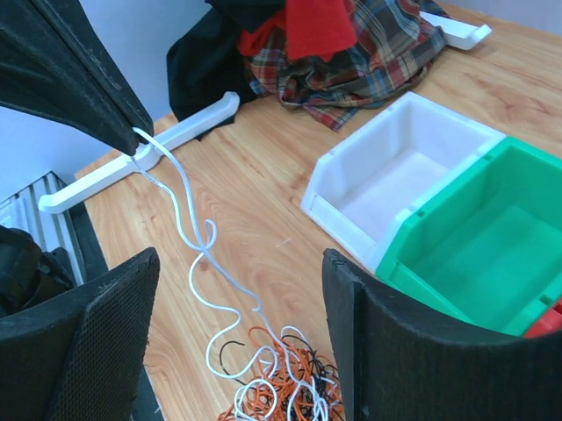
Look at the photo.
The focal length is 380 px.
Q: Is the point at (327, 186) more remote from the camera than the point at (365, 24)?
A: No
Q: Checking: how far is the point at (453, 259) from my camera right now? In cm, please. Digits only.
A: 39.9
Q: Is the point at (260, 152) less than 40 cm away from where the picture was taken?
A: No
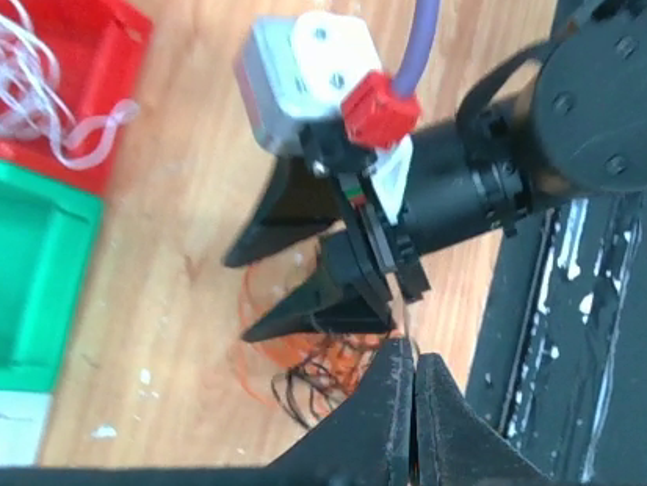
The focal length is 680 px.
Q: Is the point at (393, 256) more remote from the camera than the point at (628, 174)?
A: Yes
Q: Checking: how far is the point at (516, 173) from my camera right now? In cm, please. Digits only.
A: 28.9
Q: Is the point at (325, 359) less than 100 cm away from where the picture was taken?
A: Yes
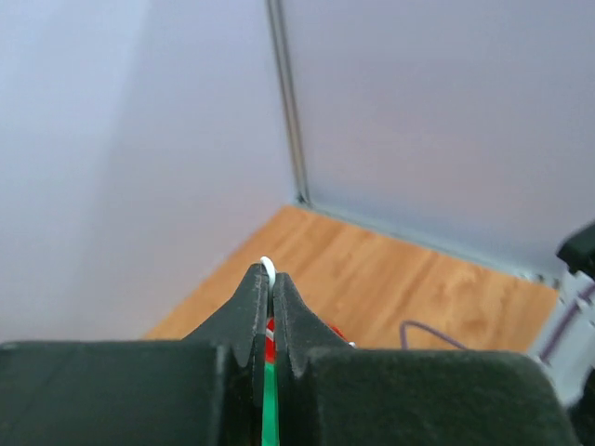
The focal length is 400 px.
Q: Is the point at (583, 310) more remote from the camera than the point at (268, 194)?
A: No
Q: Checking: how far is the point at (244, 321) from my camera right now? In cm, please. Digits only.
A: 9.1
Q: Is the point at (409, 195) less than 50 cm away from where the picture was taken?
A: No
